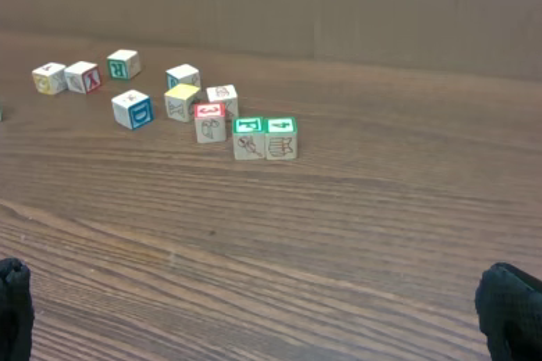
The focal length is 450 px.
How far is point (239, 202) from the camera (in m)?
0.385
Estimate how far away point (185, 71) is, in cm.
54.9
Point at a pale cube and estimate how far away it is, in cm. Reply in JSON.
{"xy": [49, 75], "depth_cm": 55.9}
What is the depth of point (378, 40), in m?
0.601
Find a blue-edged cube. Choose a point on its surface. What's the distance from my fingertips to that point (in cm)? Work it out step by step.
Where the fingertips would meet: pixel (264, 285), depth: about 9.5 cm
Blue-edged cube: pixel (132, 103), depth: about 48.5 cm
Ahead = object depth - fingertip depth = 48.5 - 9.5 = 39.0 cm
Right of the fingertips: about -14.3 cm
Down from the fingertips: about -5.3 cm
Distance = sqrt(ahead^2 + right^2 + down^2) = sqrt(39.0^2 + (-14.3)^2 + (-5.3)^2) = 41.9 cm
